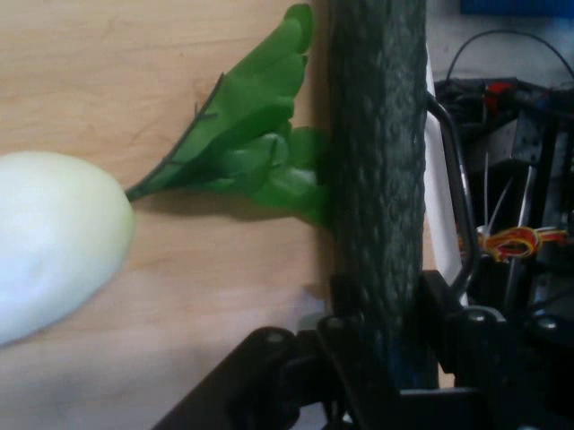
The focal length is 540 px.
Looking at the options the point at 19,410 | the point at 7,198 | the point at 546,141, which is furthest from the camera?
the point at 546,141

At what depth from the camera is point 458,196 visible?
0.234 meters

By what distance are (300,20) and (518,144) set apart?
396mm

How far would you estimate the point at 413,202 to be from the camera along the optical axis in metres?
0.179

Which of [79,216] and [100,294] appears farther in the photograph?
[100,294]

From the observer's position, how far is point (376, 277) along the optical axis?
17.7cm

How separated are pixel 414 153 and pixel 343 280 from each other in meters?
0.048

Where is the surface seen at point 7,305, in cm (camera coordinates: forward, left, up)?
(15.5, 7.9, -2.6)

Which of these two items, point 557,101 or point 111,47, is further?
point 557,101

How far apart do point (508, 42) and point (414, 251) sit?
0.684 meters

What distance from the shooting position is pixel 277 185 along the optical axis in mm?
205

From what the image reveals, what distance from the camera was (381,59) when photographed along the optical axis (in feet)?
0.580

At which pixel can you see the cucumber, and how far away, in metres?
(377,180), 0.178 metres

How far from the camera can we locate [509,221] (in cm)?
53.1

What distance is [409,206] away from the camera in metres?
0.178

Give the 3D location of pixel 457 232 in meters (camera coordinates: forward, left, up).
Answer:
(0.232, -0.072, -0.008)

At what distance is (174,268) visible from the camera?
0.686ft

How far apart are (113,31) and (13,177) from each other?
8.1 cm

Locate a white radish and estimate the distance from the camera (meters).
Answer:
(50, 236), 0.162 meters
